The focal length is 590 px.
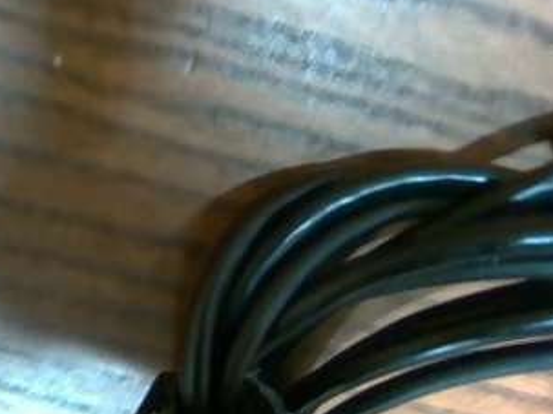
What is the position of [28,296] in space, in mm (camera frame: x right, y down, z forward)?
(-40, 14, 91)

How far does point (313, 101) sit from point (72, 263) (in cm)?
4.5

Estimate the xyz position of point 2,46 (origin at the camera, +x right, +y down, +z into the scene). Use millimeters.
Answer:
(-38, -22, 79)

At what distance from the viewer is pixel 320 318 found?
9.3cm

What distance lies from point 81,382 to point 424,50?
7.7 cm

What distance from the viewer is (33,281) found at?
0.297 ft

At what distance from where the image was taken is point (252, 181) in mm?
93

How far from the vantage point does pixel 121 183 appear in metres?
0.09

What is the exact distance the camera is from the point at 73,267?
0.299ft

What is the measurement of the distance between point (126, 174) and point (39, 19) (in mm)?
25

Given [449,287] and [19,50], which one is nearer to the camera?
[19,50]

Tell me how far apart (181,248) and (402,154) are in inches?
1.51

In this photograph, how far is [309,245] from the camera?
9.2 centimetres

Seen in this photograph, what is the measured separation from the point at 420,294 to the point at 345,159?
26 millimetres

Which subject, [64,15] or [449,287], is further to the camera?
[449,287]

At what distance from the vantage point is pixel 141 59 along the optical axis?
8.4 centimetres

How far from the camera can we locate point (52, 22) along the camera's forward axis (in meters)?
0.08

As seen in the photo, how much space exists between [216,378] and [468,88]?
60mm

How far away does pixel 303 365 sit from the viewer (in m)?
0.10

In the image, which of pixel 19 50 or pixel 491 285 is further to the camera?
pixel 491 285

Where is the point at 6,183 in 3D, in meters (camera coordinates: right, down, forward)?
(-0.040, -0.004, 0.085)
